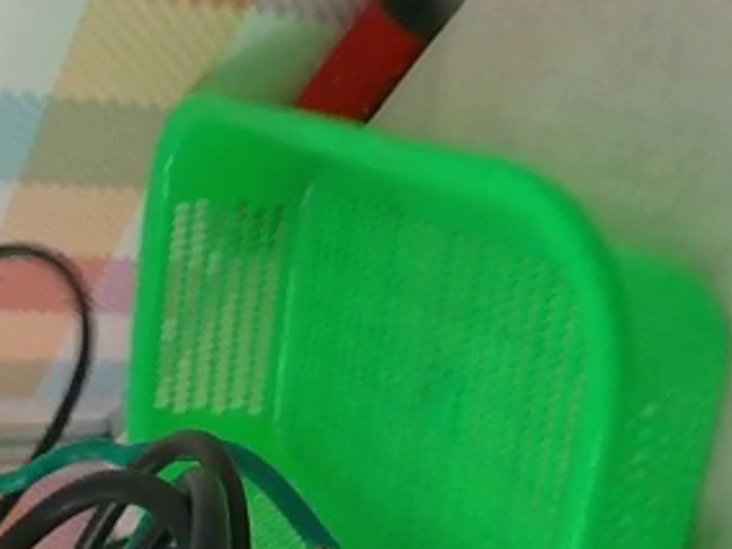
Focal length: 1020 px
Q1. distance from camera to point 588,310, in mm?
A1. Maybe 308 mm.

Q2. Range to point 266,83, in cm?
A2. Point 266,83 sits about 59.7 cm away.

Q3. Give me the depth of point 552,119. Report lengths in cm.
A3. 45.8 cm.

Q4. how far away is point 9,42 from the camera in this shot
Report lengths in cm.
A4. 50.4 cm.

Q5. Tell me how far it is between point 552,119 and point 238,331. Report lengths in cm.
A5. My estimate is 26.1 cm.

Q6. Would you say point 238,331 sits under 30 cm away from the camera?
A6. No.

